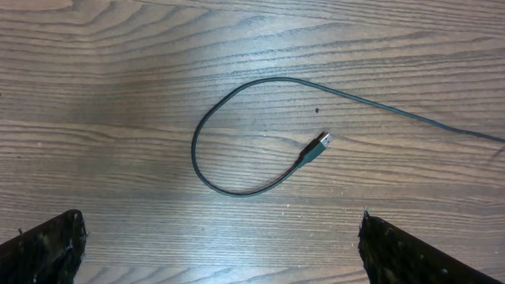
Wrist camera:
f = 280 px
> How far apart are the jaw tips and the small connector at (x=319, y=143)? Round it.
I estimate 0.24m.
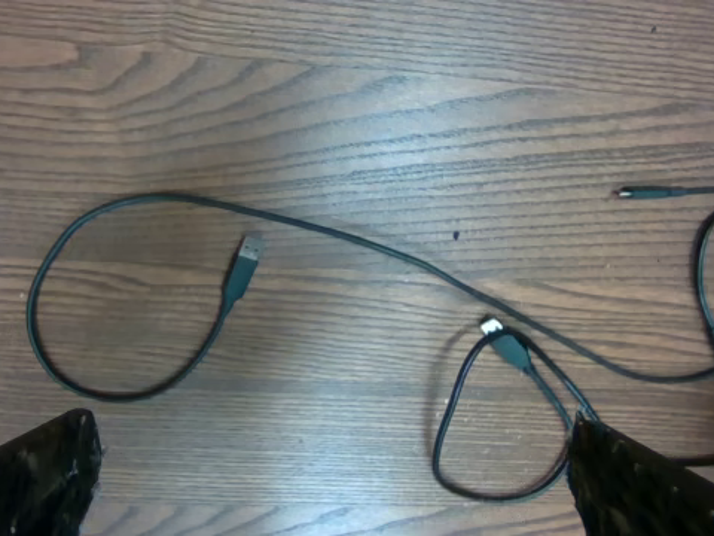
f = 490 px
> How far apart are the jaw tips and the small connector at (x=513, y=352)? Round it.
I estimate 0.25m.
